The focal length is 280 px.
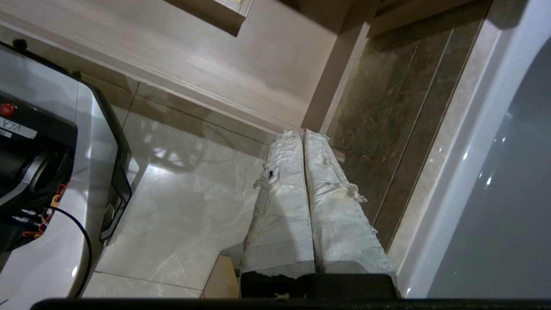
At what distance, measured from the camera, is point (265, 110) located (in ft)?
2.434

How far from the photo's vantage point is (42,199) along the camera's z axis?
721 millimetres

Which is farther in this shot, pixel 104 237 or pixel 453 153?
pixel 104 237

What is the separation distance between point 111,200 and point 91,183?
0.262 ft

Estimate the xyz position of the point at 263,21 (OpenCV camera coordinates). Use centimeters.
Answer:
(-3.0, -33.0, 69.6)

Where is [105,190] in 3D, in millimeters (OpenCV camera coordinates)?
(-416, 87, 689)

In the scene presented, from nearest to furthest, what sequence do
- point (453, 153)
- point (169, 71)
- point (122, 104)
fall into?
point (453, 153), point (169, 71), point (122, 104)

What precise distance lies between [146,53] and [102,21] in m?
0.102

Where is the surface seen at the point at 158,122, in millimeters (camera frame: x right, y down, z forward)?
(-376, -104, 908)

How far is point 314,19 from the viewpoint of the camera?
731mm

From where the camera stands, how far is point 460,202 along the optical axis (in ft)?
1.712

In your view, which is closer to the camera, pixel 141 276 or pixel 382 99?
pixel 382 99

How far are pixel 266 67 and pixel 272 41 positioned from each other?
2.52 inches

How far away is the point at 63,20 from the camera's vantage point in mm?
577

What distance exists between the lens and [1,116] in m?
0.591

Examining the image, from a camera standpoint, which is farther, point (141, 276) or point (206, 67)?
point (141, 276)

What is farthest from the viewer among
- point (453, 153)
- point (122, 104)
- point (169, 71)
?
point (122, 104)

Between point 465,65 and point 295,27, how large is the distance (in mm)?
399

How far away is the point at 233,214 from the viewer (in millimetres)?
1050

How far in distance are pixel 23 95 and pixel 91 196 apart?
10.08 inches

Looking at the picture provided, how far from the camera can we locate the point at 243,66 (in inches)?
27.70

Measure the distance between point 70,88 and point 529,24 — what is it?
0.931m

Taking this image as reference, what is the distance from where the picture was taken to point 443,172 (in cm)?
52.0
